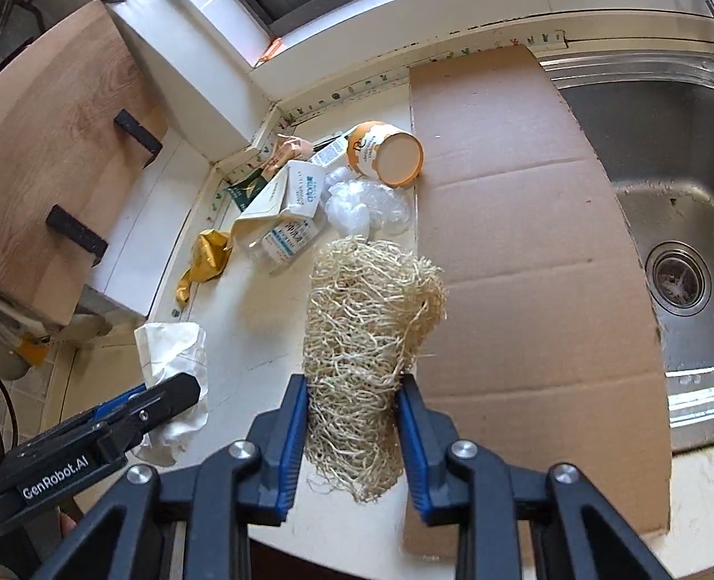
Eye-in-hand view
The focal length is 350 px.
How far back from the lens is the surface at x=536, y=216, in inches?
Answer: 9.0 inches.
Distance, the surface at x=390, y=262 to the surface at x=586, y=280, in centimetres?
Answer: 15.7 centimetres.
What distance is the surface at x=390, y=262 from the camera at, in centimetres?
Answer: 11.5 centimetres.
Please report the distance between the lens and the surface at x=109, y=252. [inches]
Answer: 13.3 inches.
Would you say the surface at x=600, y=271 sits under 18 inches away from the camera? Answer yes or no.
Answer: Yes.
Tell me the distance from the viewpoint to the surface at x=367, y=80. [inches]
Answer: 17.2 inches.
